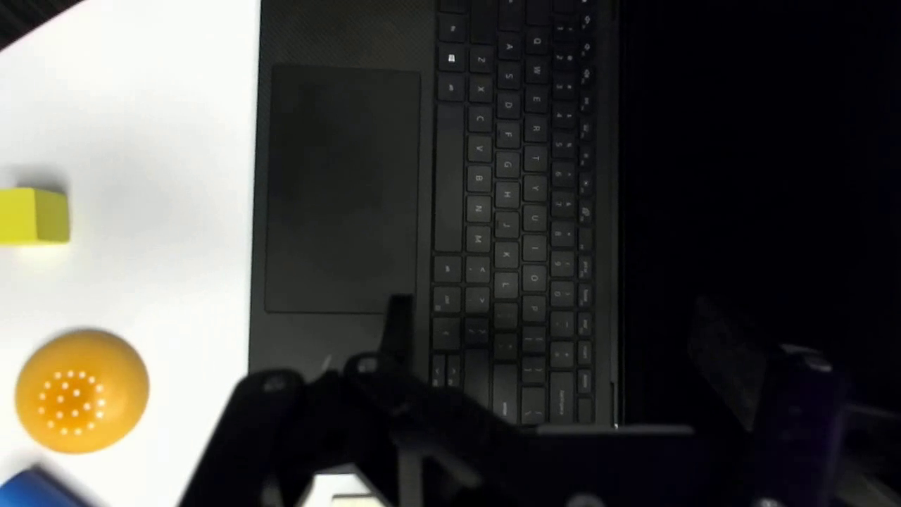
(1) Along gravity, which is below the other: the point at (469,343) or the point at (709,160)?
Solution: the point at (469,343)
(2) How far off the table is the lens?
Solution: 12.9 inches
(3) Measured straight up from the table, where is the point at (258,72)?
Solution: 0.0 inches
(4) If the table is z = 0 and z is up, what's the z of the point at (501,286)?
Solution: 0.6 inches
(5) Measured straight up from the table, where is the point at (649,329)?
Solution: 1.7 inches
